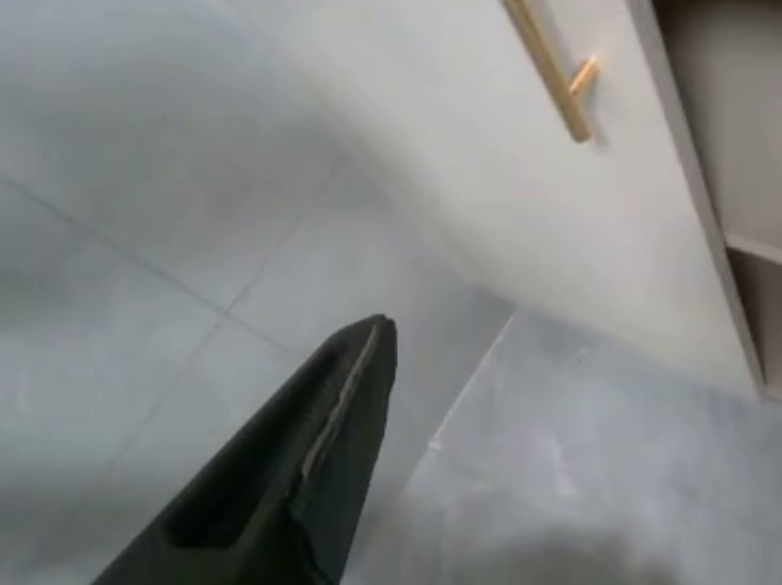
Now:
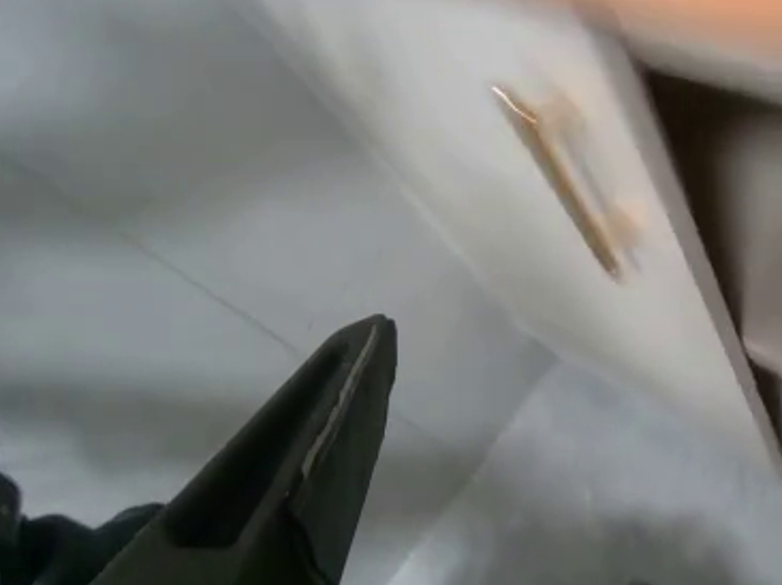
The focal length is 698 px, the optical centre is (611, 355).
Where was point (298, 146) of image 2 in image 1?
[189, 59]
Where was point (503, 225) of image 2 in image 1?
[439, 131]
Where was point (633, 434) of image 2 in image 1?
[597, 379]
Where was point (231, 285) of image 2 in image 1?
[127, 229]
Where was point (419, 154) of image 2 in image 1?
[334, 51]
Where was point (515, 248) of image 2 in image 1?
[455, 162]
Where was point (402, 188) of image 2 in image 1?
[319, 113]
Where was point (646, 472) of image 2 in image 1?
[614, 417]
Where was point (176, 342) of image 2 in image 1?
[66, 301]
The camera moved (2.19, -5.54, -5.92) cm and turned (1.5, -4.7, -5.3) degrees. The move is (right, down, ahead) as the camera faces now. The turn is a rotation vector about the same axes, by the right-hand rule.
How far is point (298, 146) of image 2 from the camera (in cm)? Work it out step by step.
Match in image 1: (189, 59)
Lens distortion: small
Without the rotation = (189, 59) rotated by (-1.5, 4.7, 5.3) degrees = (294, 59)
Disparity in y = 59 - 146 = -87 px
Pixels from centre = 59 - 355 = -296 px
Depth = (focal length * move down - pixels from centre * move ahead) / disparity = (698 * (-5.54) - (-296) * (-5.92)) / (-87) = (-3866.92 - 1752.32) / (-87) = -5619.24 / (-87) = 64.6 cm
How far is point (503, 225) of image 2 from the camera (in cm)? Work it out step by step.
Match in image 1: (439, 131)
Lens distortion: small
Without the rotation = (439, 131) rotated by (-1.5, 4.7, 5.3) degrees = (520, 142)
Disparity in y = 142 - 225 = -83 px
Pixels from centre = 142 - 355 = -213 px
Depth = (focal length * move down - pixels from centre * move ahead) / disparity = (698 * (-5.54) - (-213) * (-5.92)) / (-83) = (-3866.92 - 1260.96) / (-83) = -5127.88 / (-83) = 61.8 cm
